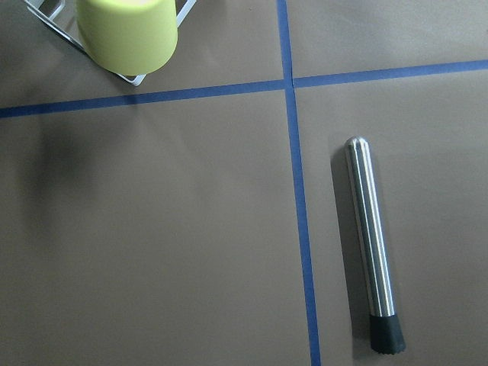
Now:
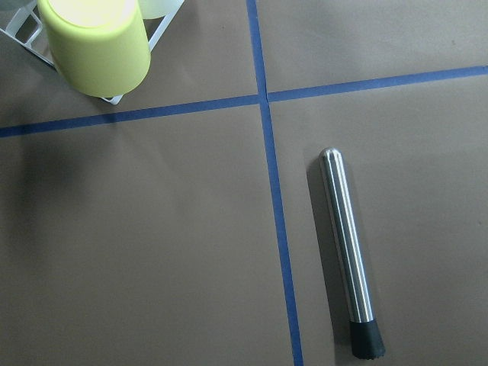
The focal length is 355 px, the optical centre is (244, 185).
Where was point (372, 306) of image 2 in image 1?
[394, 301]
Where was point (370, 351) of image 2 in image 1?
[390, 346]
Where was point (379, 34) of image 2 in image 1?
[411, 21]
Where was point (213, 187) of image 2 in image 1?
[234, 174]
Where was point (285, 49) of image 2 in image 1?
[313, 33]
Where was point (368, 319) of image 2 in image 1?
[389, 314]
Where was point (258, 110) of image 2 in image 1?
[283, 96]
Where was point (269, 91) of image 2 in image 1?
[295, 76]
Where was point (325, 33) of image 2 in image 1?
[355, 18]
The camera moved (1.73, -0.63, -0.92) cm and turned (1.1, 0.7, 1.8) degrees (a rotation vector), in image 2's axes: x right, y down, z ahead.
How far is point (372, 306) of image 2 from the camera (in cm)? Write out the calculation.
Match in image 1: (394, 301)
Lens distortion: small
Without the rotation = (394, 301) rotated by (-1.1, -0.7, -1.8) degrees = (394, 303)
Parallax in x = 394 - 372 = 22 px
Pixels from centre = 394 - 244 = 150 px
Depth = (focal length * move right - pixels from centre * move ahead) / parallax = (355 * 1.73 - 150 * (-0.92)) / 22 = (614.15 - (-138)) / 22 = 752.15 / 22 = 34.2 cm
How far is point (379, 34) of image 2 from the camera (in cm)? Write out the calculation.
Match in image 1: (411, 21)
Lens distortion: small
Without the rotation = (411, 21) rotated by (-1.1, -0.7, -1.8) degrees = (399, 25)
Parallax in x = 399 - 379 = 20 px
Pixels from centre = 399 - 244 = 155 px
Depth = (focal length * move right - pixels from centre * move ahead) / parallax = (355 * 1.73 - 155 * (-0.92)) / 20 = (614.15 - (-142.6)) / 20 = 756.75 / 20 = 37.8 cm
